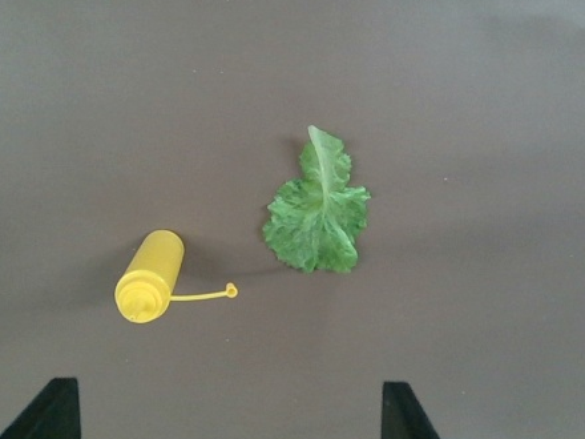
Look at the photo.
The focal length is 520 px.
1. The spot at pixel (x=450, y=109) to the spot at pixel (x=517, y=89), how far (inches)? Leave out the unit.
3.1
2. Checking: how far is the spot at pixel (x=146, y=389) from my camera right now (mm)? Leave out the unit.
619
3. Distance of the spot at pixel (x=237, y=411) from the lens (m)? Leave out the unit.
0.642
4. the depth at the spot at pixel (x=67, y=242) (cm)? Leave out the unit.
56.1
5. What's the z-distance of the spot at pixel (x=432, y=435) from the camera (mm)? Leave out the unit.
120
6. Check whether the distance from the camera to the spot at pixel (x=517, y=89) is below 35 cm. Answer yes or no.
no
